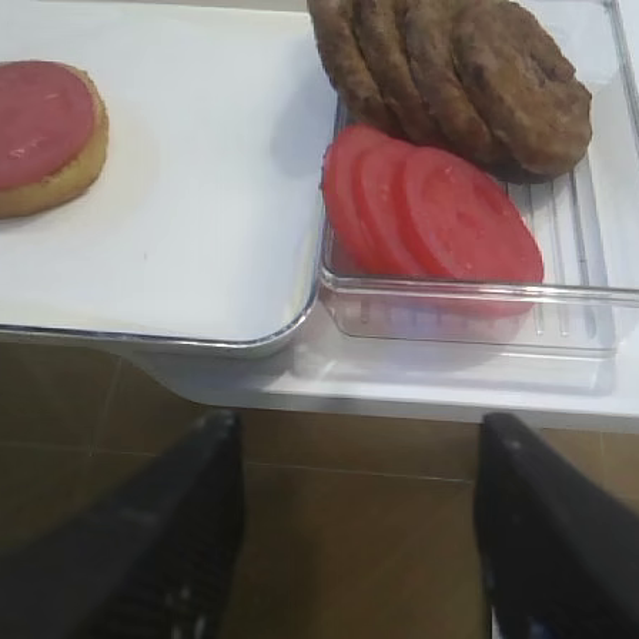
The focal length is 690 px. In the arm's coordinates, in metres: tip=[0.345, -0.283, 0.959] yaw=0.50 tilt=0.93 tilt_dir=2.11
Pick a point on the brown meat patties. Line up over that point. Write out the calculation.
Brown meat patties: pixel (475, 73)
Going straight down, the gripper lands at: (380, 604)
Offset right in the picture ≈ 0.045 m
Offset up in the picture ≈ 0.206 m
Picture right, in the arm's axes = (cos(yaw), sin(yaw)) = (cos(0.50), sin(0.50)) = (0.878, 0.479)
Picture up, in the arm's axes = (-sin(yaw), cos(yaw)) = (-0.479, 0.878)
Move = offset right × picture right + offset up × picture up = 0.045 × (0.878, 0.479) + 0.206 × (-0.479, 0.878) = (-0.059, 0.202) m
Goal = tip + move = (0.345, -0.283) + (-0.059, 0.202) = (0.286, -0.081) m
Distance to move = √((-0.059)² + 0.202²) = 0.210 m
Lined up before moving (within 0.02 m)? 0.210 ≥ 0.02, so no
